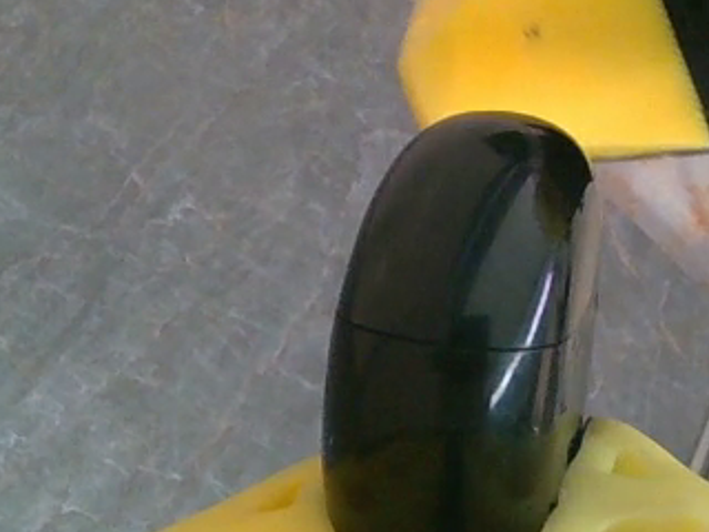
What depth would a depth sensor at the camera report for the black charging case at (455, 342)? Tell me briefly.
Close to 66 mm.
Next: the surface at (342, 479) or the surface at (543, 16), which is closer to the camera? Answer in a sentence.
That would be the surface at (342, 479).
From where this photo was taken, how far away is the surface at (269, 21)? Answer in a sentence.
It's 638 mm away.
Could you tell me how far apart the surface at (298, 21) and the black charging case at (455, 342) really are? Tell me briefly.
Roughly 622 mm in a straight line.
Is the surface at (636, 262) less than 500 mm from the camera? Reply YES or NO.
NO
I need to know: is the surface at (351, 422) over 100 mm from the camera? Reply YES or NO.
NO
